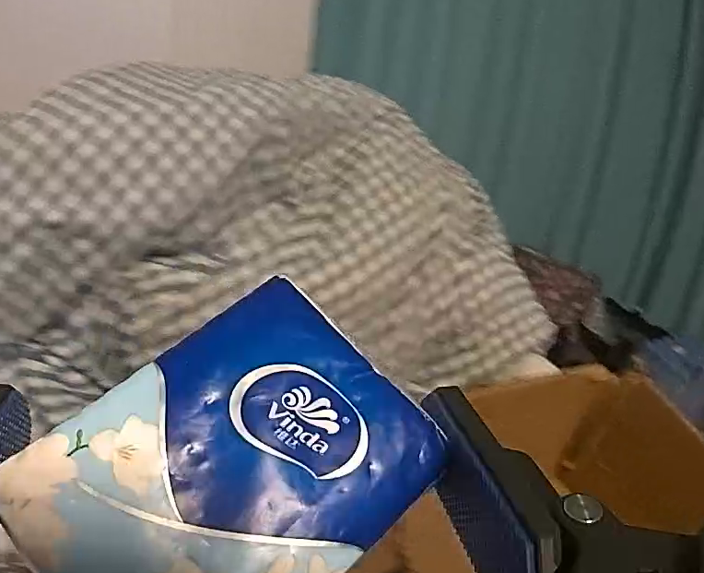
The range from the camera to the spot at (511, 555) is 7.6 centimeters.
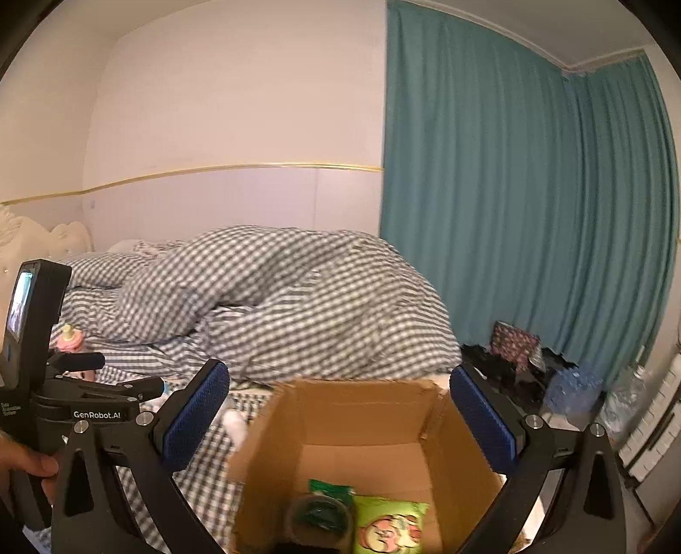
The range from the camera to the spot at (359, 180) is 129.5 centimeters.
